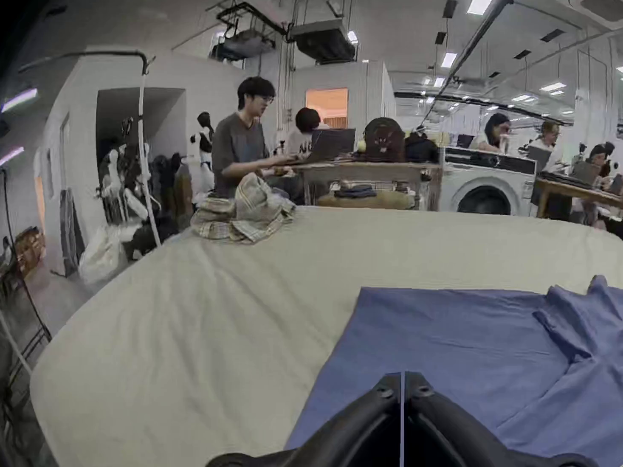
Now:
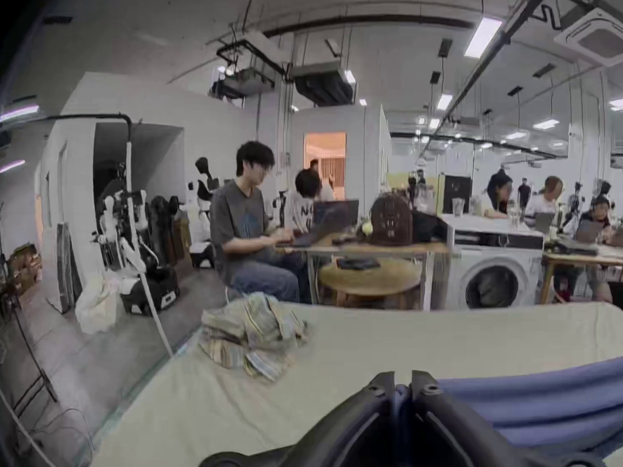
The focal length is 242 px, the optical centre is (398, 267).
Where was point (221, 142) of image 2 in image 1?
[223, 102]
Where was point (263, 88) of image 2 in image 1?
[263, 49]
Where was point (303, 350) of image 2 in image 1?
[289, 226]
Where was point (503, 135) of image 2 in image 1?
[510, 98]
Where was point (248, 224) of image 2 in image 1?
[248, 153]
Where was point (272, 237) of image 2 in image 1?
[269, 159]
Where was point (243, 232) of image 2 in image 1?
[243, 159]
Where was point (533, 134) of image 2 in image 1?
[541, 100]
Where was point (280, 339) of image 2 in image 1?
[266, 207]
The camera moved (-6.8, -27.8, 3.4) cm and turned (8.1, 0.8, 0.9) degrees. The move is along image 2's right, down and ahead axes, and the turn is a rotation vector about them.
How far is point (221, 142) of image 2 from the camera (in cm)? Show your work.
Same point in image 1: (223, 102)
Lens distortion: too large to triangulate
Estimated depth: about 363.3 cm
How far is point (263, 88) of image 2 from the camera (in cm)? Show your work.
Same point in image 1: (263, 49)
Lens distortion: too large to triangulate
Estimated depth: about 384.4 cm
